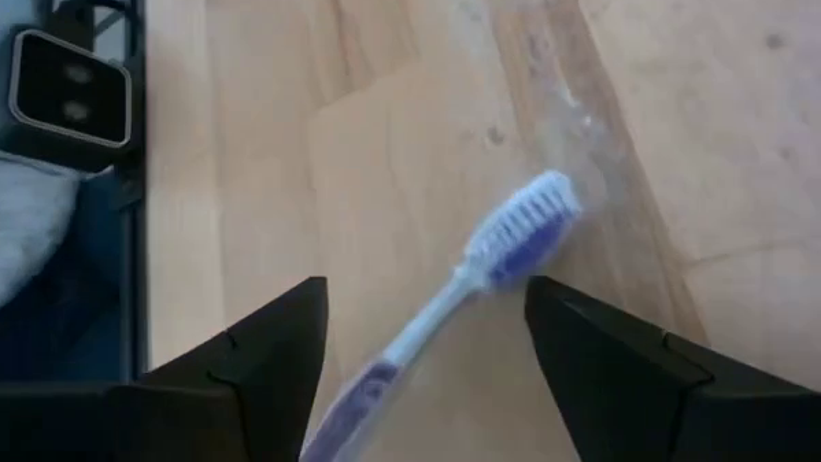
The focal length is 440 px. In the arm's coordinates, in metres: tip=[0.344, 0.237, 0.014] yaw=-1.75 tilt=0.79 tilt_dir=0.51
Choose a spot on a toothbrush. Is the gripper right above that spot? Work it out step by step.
Toothbrush: at (517, 236)
Spot straight below the gripper: (445, 294)
Error right in the image ≈ 0.021 m
Error up in the image ≈ 0.013 m
Image right, in the arm's axes = (cos(yaw), sin(yaw)) = (cos(-1.75), sin(-1.75)) = (-0.178, -0.984)
Image up, in the arm's axes = (-sin(yaw), cos(yaw)) = (0.984, -0.178)
Move = error right × image right + error up × image up = 0.021 × (-0.178, -0.984) + 0.013 × (0.984, -0.178) = (0.009, -0.023) m
New position = tip + move = (0.344, 0.237) + (0.009, -0.023) = (0.353, 0.214) m
Distance to move = √(0.009² + (-0.023)²) = 0.025 m
Lined up (within 0.02 m)? 0.025 ≥ 0.02, so no
